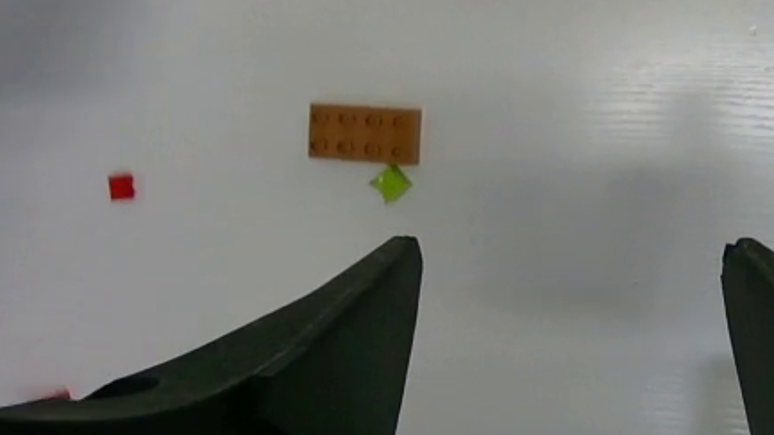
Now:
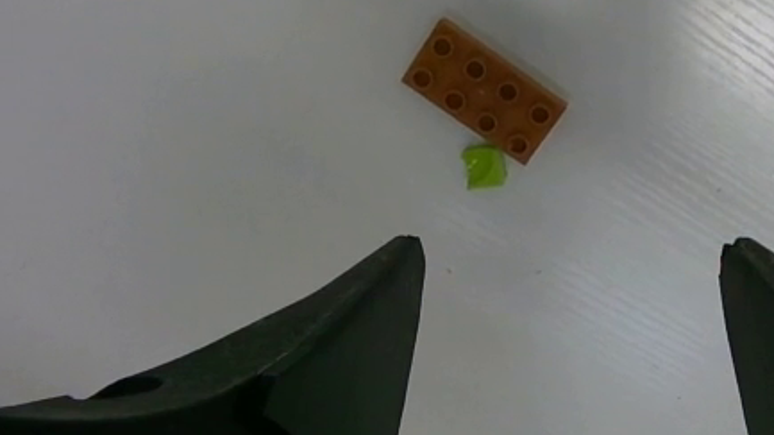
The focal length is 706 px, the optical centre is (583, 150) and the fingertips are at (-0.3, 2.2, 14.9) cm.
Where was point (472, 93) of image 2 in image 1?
[352, 137]
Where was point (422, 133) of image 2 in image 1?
[336, 182]
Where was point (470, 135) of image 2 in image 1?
[371, 168]
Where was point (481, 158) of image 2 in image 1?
[386, 178]
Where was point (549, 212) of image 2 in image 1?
[453, 190]
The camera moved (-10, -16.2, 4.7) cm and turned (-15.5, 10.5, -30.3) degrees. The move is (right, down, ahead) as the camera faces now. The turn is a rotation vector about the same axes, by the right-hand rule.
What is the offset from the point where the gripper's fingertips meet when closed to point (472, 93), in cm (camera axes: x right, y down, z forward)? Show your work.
Same point in image 1: (352, 137)
Lens distortion: small
Corrected for the turn = (352, 137) rotated by (15.5, -10.5, 30.3) degrees = (281, -233)
Disparity in y = -233 - 93 = -326 px
Pixels from centre = -233 - 150 = -383 px
Depth = (focal length * move down - pixels from centre * move ahead) / disparity = (706 * (-16.2) - (-383) * 4.7) / (-326) = (-11437.2 - (-1800.1)) / (-326) = -9637.1 / (-326) = 29.6 cm
Right of the camera = (x - centre x) * depth / focal length = (472 - 583) * 29.6 / 706 = -4.7 cm
Down from the camera = (y - centre y) * depth / focal length = (93 - 150) * 29.6 / 706 = -2.4 cm
Offset = (right, down, depth) - fingertips = (-4.7, -2.4, 29.6) - (-0.3, 2.2, 14.9) = (-4.4, -4.6, 14.7) cm
If I closed now, would that point be between the fingertips? no
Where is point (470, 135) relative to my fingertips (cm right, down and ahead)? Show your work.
Same point in image 1: (371, 168)
Lens distortion: small
Corrected for the turn = (371, 168) rotated by (15.5, -10.5, 30.3) degrees = (286, -187)
Disparity in y = -187 - 135 = -322 px
Pixels from centre = -187 - 150 = -337 px
Depth = (focal length * move down - pixels from centre * move ahead) / disparity = (706 * (-16.2) - (-337) * 4.7) / (-322) = (-11437.2 - (-1583.9)) / (-322) = -9853.3 / (-322) = 30.6 cm
Right of the camera = (x - centre x) * depth / focal length = (470 - 583) * 30.6 / 706 = -4.9 cm
Down from the camera = (y - centre y) * depth / focal length = (135 - 150) * 30.6 / 706 = -0.7 cm
Offset = (right, down, depth) - fingertips = (-4.9, -0.7, 30.6) - (-0.3, 2.2, 14.9) = (-4.6, -2.9, 15.7) cm
If I closed now, would that point be between the fingertips? no
